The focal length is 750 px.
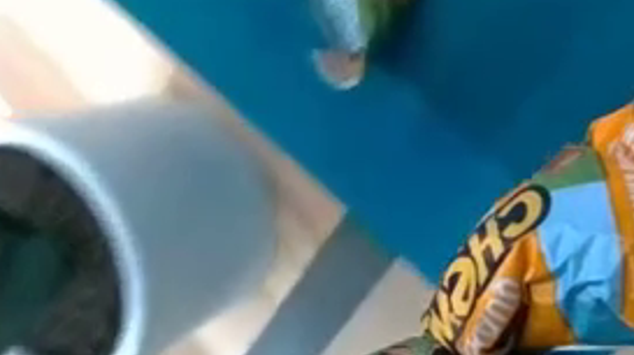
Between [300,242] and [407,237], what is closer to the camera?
[407,237]

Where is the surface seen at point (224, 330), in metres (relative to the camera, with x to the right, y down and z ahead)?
(-0.038, 0.064, 0.316)

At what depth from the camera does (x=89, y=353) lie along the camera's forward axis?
257mm

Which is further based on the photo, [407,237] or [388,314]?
[388,314]

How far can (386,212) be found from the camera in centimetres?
20.4

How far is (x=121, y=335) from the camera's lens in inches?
9.54

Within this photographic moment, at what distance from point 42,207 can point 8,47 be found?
0.122 meters

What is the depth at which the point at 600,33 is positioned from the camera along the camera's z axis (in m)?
0.217

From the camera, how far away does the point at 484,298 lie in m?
0.086

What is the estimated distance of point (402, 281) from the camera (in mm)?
267

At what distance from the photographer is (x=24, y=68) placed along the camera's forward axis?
0.345 metres

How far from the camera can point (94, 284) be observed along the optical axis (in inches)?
9.82

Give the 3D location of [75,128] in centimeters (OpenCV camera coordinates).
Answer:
(-7.4, -1.4, 24.8)

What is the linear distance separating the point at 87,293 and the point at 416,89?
0.126m

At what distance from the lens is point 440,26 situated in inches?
9.53

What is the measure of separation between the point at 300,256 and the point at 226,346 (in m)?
0.060

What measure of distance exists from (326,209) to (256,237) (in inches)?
1.08

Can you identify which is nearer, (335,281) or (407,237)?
(407,237)

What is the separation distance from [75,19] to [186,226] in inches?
4.73

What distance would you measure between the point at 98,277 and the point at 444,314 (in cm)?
17.6

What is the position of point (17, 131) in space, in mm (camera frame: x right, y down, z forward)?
(-91, -13, 246)
